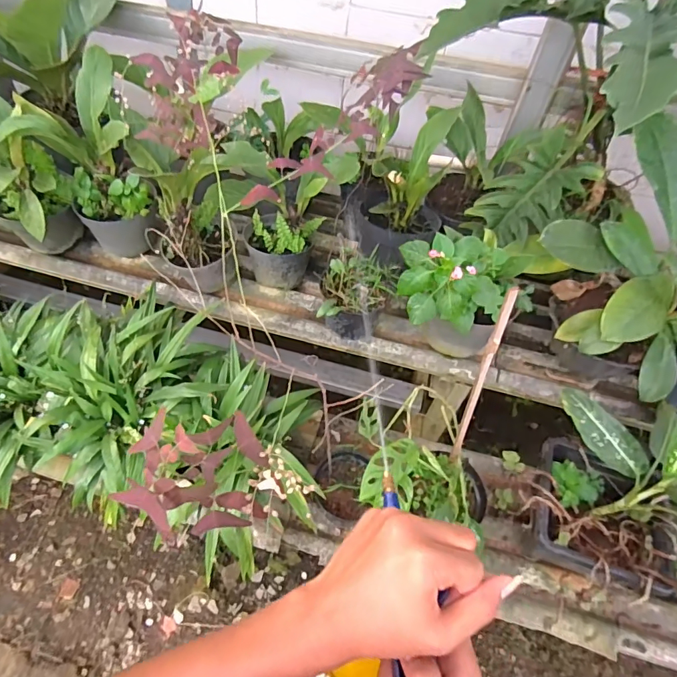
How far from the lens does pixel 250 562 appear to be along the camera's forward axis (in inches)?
32.99

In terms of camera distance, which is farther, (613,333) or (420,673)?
(613,333)

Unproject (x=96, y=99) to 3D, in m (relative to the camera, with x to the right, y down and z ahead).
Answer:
(-0.476, -0.471, 0.859)

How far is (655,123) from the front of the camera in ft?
2.851

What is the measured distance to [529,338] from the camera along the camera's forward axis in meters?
1.056

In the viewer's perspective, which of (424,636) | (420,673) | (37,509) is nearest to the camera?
(424,636)

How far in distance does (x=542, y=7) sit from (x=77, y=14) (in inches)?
43.12

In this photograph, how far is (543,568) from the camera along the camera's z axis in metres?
1.011

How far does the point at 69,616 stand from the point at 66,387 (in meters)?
0.819

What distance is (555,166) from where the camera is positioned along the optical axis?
91.6 cm

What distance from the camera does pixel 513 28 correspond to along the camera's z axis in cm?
118.2

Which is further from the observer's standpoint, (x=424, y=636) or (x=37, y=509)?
(x=37, y=509)

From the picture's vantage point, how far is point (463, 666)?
0.308 metres

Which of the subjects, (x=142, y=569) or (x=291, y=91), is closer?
(x=142, y=569)

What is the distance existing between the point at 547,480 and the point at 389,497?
0.691 metres

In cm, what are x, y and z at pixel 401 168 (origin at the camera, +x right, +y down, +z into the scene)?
(14.1, -38.5, 101.0)

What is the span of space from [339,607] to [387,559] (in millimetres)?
41

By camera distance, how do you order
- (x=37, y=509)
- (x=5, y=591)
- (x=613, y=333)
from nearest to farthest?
1. (x=613, y=333)
2. (x=5, y=591)
3. (x=37, y=509)

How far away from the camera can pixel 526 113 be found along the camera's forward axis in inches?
41.86

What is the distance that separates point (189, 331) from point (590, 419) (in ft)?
2.444

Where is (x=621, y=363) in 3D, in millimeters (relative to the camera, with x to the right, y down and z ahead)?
(537, 46, 876)

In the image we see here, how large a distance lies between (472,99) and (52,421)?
110.7 cm

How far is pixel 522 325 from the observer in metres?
1.091
